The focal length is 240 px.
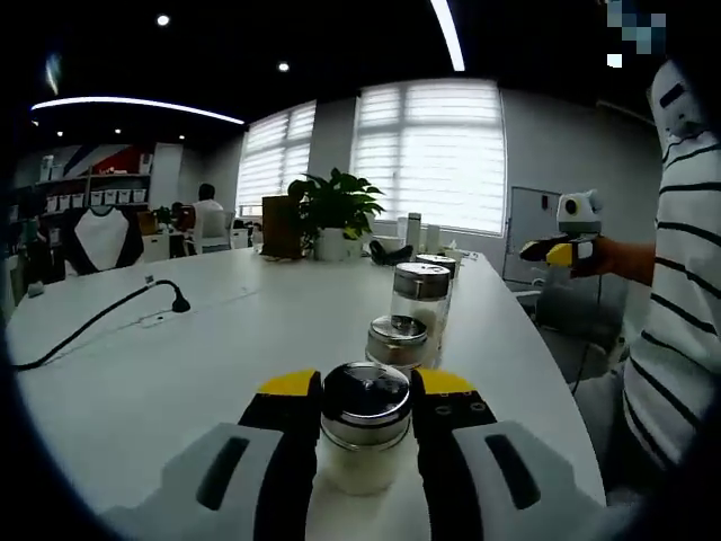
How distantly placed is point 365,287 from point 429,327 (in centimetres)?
37.3

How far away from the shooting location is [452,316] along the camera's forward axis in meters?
0.421

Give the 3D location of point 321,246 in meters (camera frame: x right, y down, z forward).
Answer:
(-0.178, -0.080, 0.888)

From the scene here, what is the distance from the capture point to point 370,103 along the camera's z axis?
93.82 inches

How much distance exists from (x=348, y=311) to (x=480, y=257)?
124.7 centimetres

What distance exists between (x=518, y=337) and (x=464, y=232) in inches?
78.90

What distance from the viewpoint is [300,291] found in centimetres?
50.9

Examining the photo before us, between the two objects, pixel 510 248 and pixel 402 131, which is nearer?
pixel 510 248

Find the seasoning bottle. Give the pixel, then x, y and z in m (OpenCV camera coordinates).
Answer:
[363, 423], at (-0.002, 0.063, 0.081)

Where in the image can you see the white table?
(169, 362)

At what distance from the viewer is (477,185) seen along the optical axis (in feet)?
6.739

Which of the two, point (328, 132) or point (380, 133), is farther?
point (328, 132)

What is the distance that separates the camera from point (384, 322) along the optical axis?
0.172 meters

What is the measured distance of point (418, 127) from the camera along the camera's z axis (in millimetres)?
2198

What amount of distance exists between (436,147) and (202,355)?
2528mm

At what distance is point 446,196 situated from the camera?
2202mm

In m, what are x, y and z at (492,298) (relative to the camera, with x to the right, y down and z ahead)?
(0.321, 0.079, 0.549)

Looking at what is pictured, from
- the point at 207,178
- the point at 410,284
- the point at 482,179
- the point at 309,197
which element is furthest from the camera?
the point at 207,178

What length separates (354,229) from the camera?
36.28 inches
